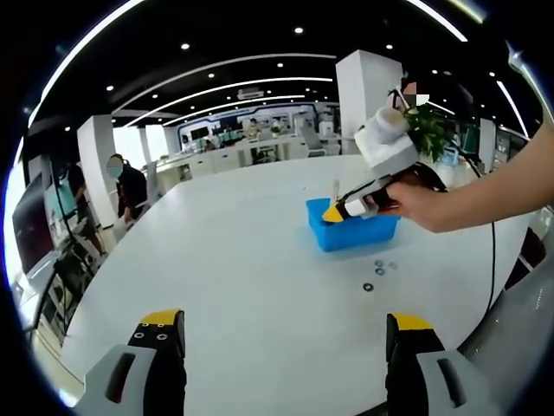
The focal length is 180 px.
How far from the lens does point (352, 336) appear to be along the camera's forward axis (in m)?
0.180

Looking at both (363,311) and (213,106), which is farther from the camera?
(213,106)

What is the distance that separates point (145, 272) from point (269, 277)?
0.942 ft

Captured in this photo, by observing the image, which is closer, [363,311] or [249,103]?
[363,311]

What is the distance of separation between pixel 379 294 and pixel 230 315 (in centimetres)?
21.4

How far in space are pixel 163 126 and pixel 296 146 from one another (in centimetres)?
515.2

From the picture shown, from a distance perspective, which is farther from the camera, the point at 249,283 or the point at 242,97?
the point at 242,97

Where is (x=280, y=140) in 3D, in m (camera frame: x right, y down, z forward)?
(-0.088, -1.331, 2.710)

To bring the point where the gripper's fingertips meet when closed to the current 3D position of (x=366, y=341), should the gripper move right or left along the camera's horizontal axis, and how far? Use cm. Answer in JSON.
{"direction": "right", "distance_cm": 9.2}

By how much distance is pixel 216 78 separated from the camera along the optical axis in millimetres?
3017

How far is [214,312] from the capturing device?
0.229 meters

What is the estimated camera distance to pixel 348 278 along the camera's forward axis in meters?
0.262

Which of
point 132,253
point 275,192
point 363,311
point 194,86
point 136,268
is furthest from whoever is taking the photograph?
point 194,86

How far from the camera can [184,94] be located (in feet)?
10.697

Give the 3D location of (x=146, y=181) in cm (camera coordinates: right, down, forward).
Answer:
(-130.9, -40.0, 131.3)

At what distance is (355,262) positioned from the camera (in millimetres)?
292

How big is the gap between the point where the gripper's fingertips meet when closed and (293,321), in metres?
0.116

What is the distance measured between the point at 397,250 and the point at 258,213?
13.80 inches

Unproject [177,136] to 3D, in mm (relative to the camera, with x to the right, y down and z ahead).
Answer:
(-3767, -3021, 4947)

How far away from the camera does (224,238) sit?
0.397 m

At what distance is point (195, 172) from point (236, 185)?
2.111m

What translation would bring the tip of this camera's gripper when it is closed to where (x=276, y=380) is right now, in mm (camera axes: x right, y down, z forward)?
(-14, 109, 28)

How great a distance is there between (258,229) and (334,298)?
243 millimetres

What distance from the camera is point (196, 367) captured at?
0.151m

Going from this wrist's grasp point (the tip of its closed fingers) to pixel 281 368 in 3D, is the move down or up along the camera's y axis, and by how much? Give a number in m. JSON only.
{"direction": "down", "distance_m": 0.101}

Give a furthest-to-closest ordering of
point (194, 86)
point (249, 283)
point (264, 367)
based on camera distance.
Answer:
point (194, 86) > point (249, 283) > point (264, 367)

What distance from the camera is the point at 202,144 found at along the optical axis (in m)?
4.381
